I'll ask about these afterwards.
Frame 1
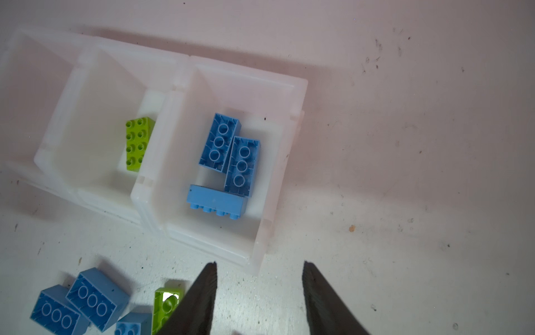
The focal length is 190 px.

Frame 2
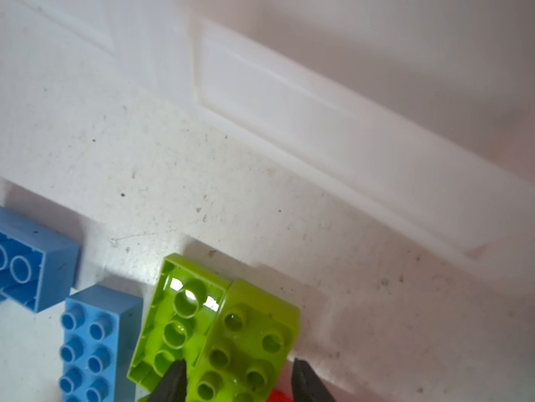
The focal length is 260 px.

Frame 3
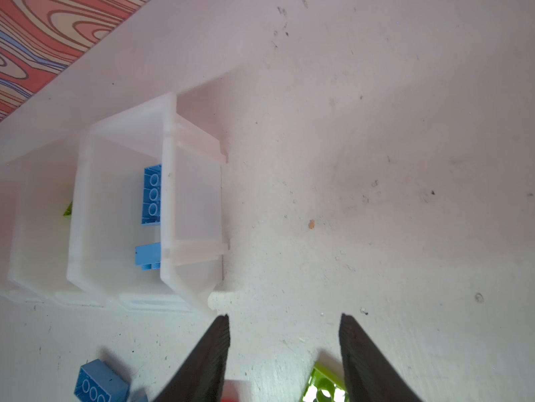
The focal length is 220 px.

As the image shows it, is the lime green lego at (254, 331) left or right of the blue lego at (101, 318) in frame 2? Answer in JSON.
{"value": "right"}
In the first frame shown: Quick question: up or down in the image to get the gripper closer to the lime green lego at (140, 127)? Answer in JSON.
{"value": "up"}
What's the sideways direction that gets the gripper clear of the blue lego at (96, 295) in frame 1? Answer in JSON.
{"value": "right"}
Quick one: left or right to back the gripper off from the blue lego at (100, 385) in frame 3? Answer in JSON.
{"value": "right"}
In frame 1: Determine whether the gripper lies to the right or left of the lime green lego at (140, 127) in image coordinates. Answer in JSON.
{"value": "right"}
